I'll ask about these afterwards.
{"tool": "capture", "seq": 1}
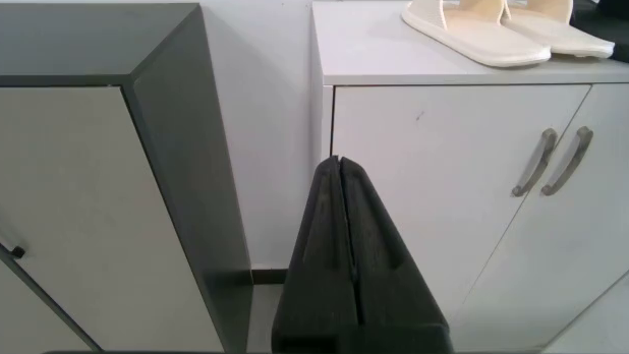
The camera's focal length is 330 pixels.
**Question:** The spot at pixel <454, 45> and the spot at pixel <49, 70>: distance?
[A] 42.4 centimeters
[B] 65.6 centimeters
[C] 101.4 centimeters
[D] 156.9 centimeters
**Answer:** [A] 42.4 centimeters

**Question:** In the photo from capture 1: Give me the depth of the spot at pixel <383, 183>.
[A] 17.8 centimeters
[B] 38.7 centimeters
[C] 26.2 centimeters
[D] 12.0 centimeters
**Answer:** [B] 38.7 centimeters

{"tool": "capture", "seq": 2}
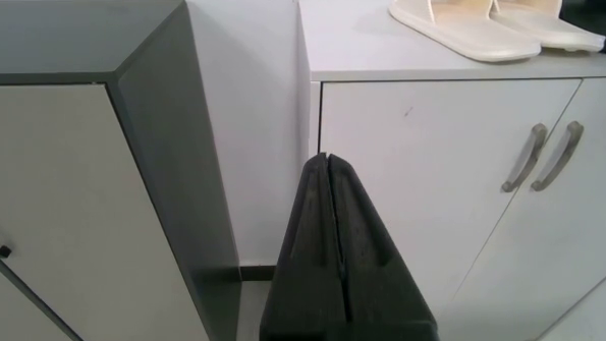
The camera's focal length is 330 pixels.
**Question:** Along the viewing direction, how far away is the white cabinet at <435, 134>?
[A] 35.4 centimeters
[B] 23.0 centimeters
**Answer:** [A] 35.4 centimeters

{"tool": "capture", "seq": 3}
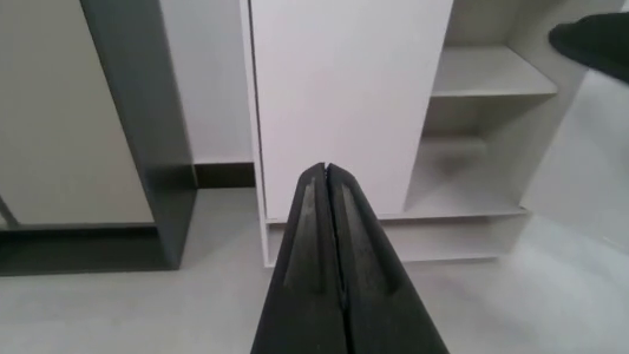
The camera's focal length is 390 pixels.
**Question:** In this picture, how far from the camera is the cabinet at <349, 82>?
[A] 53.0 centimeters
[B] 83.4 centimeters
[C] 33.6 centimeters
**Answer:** [A] 53.0 centimeters

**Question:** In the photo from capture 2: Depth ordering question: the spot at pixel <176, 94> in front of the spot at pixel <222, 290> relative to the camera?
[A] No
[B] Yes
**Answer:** [B] Yes

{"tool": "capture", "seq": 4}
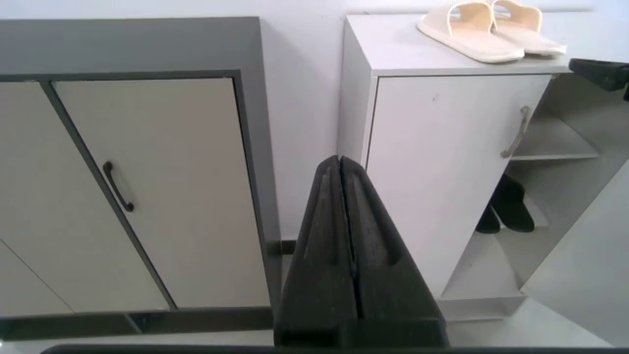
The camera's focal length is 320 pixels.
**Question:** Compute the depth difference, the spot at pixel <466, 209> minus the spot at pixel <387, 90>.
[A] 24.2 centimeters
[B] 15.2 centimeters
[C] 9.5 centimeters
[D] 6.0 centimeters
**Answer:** [B] 15.2 centimeters

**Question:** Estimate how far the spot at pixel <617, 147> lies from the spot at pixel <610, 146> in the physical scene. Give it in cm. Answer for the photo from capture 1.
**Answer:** 1.1 centimeters.

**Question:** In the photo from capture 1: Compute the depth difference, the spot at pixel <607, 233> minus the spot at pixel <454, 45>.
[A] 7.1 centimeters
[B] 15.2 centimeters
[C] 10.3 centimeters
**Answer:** [C] 10.3 centimeters

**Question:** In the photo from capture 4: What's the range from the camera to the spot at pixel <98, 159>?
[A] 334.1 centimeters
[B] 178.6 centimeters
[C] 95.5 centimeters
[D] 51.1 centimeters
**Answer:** [D] 51.1 centimeters

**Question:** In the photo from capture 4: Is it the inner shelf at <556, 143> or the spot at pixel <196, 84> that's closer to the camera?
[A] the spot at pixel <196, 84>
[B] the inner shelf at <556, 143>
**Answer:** [A] the spot at pixel <196, 84>

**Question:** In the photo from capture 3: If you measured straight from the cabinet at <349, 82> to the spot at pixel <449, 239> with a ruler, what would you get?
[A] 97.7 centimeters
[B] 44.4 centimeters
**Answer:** [B] 44.4 centimeters

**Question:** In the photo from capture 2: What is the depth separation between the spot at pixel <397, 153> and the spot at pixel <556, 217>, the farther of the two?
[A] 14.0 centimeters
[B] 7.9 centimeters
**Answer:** [B] 7.9 centimeters

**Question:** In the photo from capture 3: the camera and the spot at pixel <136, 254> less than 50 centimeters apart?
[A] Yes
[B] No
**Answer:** [B] No

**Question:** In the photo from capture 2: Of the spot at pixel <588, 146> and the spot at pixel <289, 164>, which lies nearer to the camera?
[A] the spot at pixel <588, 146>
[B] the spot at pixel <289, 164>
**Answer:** [A] the spot at pixel <588, 146>

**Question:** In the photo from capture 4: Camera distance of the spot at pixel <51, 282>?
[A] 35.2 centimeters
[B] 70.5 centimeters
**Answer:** [B] 70.5 centimeters

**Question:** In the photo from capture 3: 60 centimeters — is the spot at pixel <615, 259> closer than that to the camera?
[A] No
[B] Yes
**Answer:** [A] No

